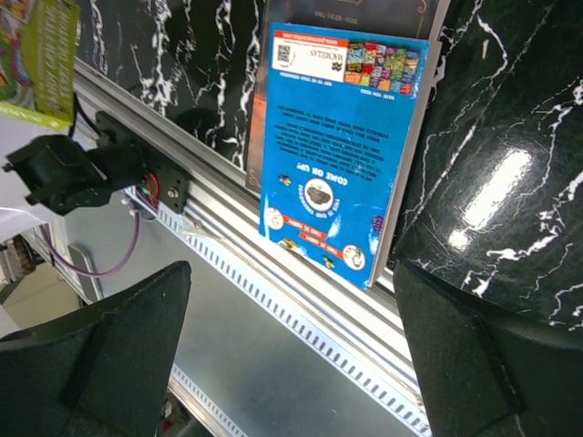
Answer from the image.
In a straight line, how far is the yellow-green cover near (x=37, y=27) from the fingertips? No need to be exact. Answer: About 374 mm.
